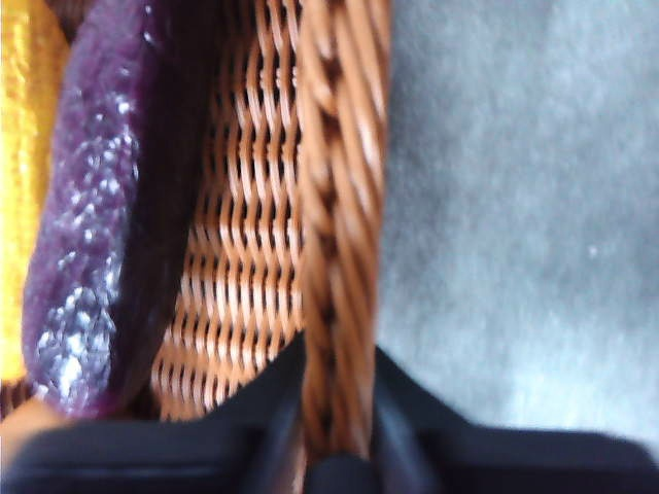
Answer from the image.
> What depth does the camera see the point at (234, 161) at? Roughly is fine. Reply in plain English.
The depth is 15 cm.
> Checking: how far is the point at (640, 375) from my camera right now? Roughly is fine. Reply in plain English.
About 13 cm.
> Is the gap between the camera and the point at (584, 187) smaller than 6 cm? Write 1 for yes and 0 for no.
0
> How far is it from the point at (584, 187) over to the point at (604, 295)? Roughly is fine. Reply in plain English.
Straight line: 3 cm.
